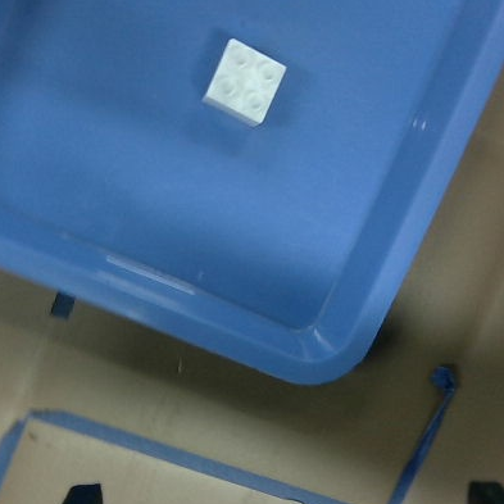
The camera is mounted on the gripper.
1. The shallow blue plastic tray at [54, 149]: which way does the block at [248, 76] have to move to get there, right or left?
left
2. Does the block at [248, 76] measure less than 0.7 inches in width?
no
